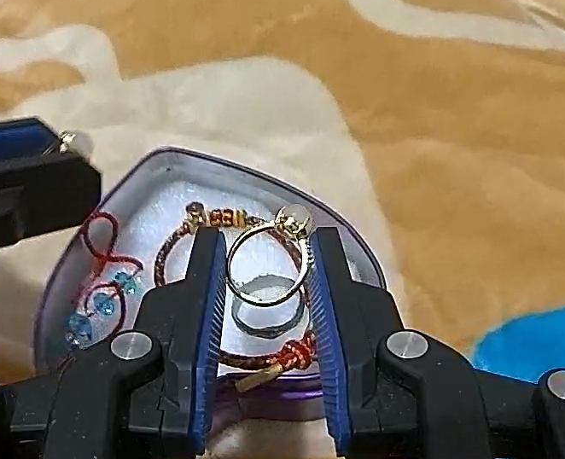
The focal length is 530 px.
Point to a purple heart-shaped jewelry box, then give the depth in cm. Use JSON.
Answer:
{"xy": [58, 286], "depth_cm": 15.1}

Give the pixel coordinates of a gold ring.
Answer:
[271, 247]

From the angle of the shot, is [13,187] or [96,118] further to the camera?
[96,118]

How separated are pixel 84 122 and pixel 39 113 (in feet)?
0.085

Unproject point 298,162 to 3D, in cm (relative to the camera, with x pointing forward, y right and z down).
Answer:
(20.3, 0.6, -2.6)

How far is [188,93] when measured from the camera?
0.721 ft

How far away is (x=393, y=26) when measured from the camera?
22.2 cm

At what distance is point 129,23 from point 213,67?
5.3 cm

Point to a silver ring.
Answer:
(267, 311)

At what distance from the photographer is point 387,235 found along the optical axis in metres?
0.182

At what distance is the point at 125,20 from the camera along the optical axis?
0.233 metres

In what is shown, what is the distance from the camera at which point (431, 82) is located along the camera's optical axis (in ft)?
0.697

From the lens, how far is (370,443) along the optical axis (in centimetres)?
7.5

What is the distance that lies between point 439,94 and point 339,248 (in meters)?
0.124

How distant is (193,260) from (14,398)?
0.157ft

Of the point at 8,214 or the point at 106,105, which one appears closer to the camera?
the point at 8,214

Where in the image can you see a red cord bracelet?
(276, 358)

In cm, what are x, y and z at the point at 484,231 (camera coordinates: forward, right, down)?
(17.8, 7.1, 0.3)

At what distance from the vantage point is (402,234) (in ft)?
0.597

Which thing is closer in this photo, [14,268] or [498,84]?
[14,268]

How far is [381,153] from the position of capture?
0.658 feet
